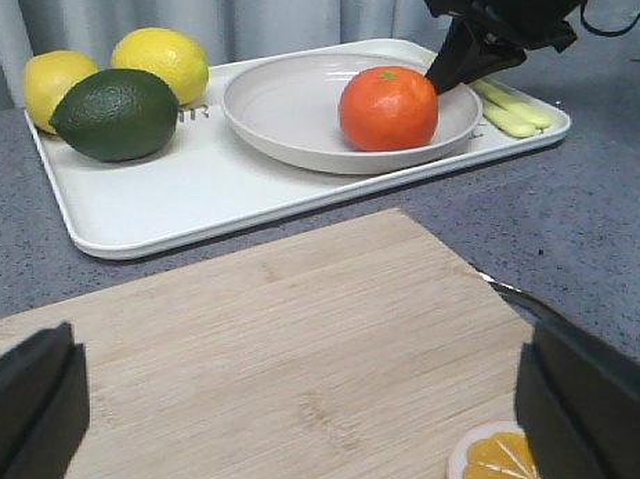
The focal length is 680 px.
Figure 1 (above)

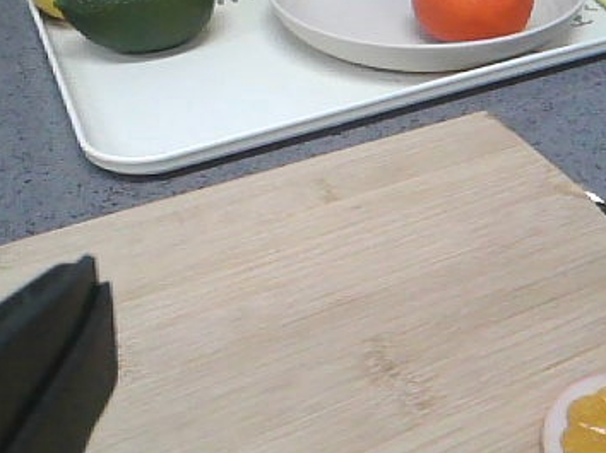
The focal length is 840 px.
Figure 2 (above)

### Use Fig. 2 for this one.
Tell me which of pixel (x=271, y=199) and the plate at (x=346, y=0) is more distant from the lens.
plate at (x=346, y=0)

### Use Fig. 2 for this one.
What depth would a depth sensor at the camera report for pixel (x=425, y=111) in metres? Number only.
0.433

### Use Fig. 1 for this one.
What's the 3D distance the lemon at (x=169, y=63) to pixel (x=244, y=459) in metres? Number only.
0.366

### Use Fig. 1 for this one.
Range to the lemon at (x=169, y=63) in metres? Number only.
0.534

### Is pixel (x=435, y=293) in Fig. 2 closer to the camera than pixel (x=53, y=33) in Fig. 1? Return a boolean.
true

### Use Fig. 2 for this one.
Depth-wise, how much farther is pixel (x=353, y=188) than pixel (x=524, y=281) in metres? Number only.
0.052

